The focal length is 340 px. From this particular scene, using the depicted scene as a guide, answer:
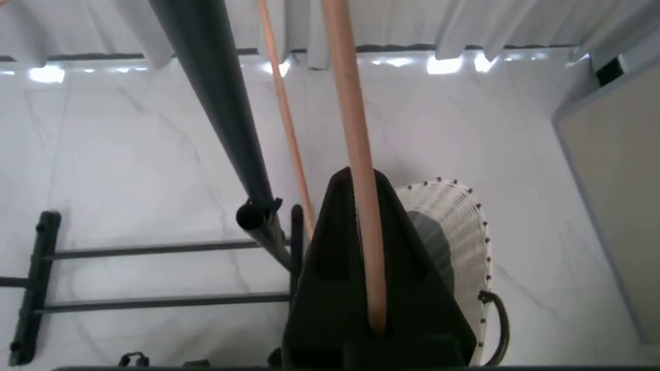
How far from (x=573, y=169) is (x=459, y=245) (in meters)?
0.766

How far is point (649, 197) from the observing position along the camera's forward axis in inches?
36.53

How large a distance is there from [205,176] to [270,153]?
0.218m

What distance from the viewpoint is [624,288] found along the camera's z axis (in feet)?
3.332

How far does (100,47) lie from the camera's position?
110.6 cm

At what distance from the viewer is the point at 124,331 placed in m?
0.908

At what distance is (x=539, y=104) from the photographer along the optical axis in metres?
1.222

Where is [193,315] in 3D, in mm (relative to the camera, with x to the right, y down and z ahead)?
(-376, 366, 934)

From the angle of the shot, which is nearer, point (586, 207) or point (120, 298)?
point (120, 298)

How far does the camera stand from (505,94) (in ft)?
4.012

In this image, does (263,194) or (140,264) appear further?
(140,264)

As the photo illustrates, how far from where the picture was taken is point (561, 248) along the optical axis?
1.059m

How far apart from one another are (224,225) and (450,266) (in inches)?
25.70

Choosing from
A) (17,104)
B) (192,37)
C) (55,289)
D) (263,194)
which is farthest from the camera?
(17,104)

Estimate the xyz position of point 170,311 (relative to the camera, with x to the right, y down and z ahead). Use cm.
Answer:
(-44.0, 35.4, 93.2)

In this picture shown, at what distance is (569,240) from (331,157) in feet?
2.691

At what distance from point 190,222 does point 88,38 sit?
696 mm

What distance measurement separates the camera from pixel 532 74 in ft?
4.135

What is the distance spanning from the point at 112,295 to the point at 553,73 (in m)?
1.688

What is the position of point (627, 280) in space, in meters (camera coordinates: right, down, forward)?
(0.918, 0.289, 1.003)

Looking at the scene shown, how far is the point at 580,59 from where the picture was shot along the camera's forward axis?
1.302 m

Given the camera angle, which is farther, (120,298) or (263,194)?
(120,298)

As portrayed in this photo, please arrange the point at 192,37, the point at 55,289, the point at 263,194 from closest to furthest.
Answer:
1. the point at 192,37
2. the point at 263,194
3. the point at 55,289
